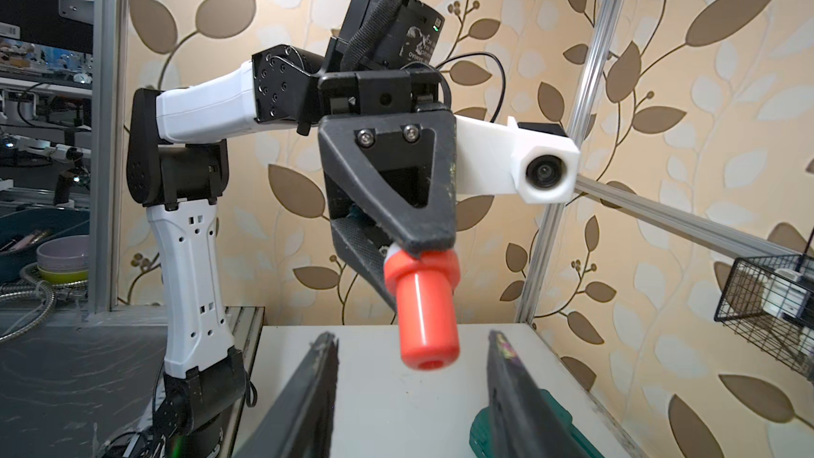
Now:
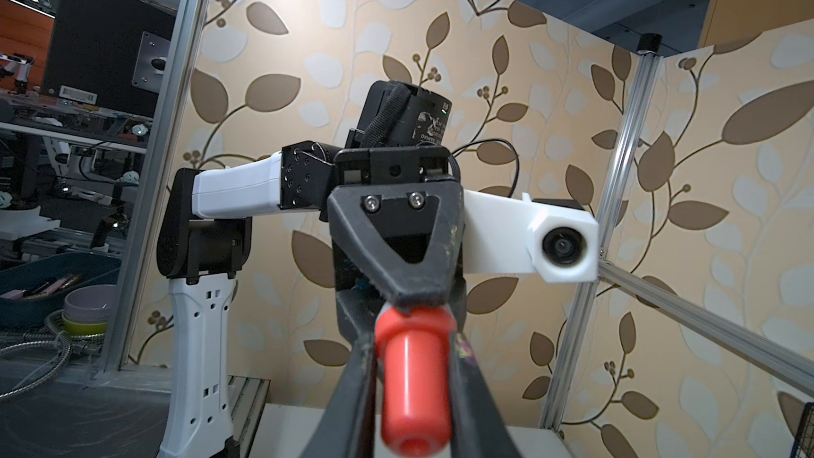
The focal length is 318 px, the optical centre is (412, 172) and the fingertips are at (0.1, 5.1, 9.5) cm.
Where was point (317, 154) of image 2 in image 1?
[292, 59]
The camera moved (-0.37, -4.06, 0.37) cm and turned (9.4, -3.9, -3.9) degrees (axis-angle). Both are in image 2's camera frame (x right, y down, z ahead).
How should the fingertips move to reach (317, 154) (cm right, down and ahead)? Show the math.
Match in image 1: (292, 59)
Lens distortion: small, but non-square pixels can throw off triangulation
Depth by eye ~ 26.9 cm
Right of the camera = (x - centre x) * depth / focal length = (317 - 412) * 26.9 / 318 = -8.0 cm
Down from the camera = (y - centre y) * depth / focal length = (154 - 172) * 26.9 / 318 = -1.5 cm
Offset = (right, down, depth) - fingertips = (-8.0, -1.5, 26.9) - (0.1, 5.1, 9.5) = (-8.1, -6.6, 17.4) cm
If I closed now, would that point be between the fingertips? no
